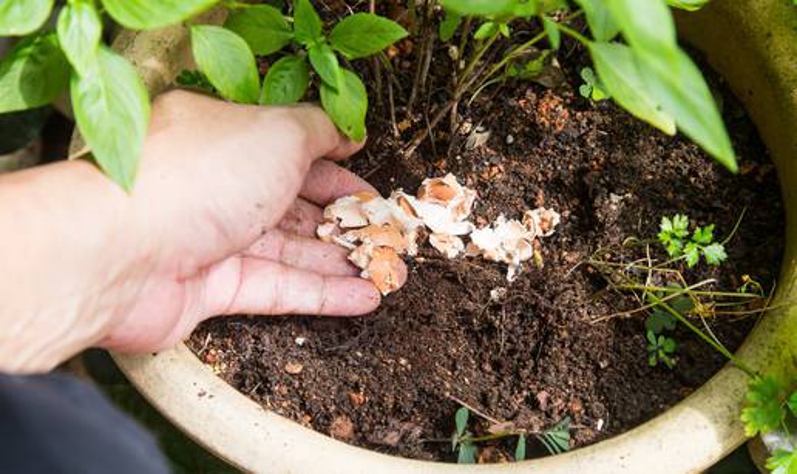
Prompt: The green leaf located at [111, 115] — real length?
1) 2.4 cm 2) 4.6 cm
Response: 2

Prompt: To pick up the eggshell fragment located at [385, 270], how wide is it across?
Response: 1.7 cm

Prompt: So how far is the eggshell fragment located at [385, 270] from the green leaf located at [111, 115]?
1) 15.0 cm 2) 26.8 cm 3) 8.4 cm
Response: 1

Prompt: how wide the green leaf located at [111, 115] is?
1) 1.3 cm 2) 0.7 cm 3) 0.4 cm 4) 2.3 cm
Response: 4

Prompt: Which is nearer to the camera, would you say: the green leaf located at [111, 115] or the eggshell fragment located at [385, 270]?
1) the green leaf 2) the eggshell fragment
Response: 1

